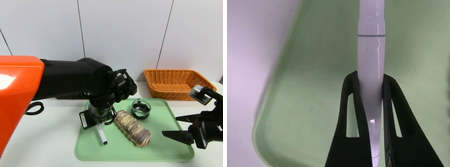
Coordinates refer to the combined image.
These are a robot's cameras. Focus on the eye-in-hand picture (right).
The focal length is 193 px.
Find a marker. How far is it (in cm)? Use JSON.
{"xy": [371, 21], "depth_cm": 12.6}
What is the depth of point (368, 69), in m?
0.135
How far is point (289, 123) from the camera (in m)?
0.165
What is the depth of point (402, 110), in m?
0.114
